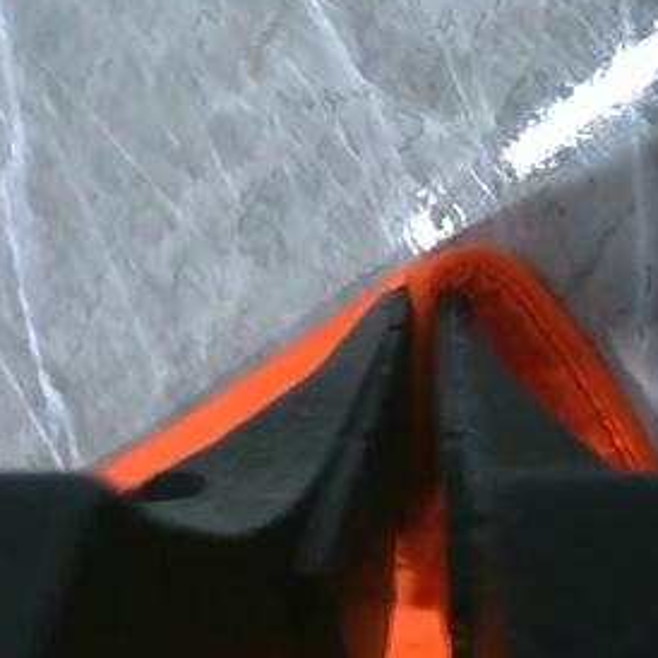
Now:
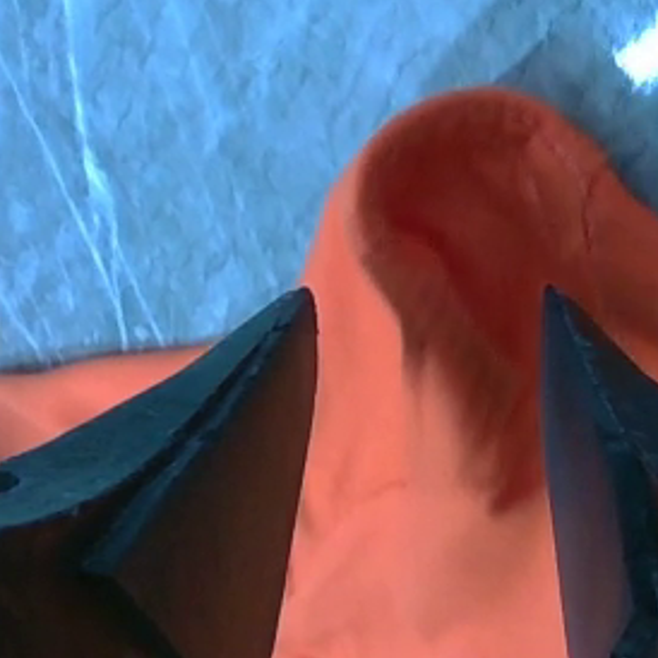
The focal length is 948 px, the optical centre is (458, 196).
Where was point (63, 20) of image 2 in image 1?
[13, 263]
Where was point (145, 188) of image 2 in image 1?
[99, 412]
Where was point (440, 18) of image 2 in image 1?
hidden
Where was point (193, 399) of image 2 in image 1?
on the gripper
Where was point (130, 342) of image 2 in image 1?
hidden
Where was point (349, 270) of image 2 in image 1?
hidden
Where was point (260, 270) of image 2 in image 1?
hidden
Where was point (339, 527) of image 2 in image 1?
out of view
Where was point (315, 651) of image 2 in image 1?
out of view
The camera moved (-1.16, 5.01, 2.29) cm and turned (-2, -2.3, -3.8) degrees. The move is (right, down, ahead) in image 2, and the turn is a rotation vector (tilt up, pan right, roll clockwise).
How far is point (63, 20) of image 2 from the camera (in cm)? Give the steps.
Same point in image 1: (13, 263)
Lens distortion: small
Without the rotation = (13, 263) rotated by (2, 2.3, 3.8) degrees = (57, 201)
Parallax in y = 201 - 20 = 181 px
Pixels from centre = 201 - 196 = 5 px
Depth = (focal length * move down - pixels from centre * move ahead) / parallax = (948 * 5.01 - 5 * 2.29) / 181 = (4749.48 - 11.45) / 181 = 4738.03 / 181 = 26.2 cm
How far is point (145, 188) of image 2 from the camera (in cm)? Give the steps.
Same point in image 1: (99, 412)
Lens distortion: small
Without the rotation = (99, 412) rotated by (2, 2.3, 3.8) degrees = (132, 352)
Parallax in y = 352 - 188 = 164 px
Pixels from centre = 352 - 196 = 156 px
Depth = (focal length * move down - pixels from centre * move ahead) / parallax = (948 * 5.01 - 156 * 2.29) / 164 = (4749.48 - 357.24) / 164 = 4392.24 / 164 = 26.8 cm
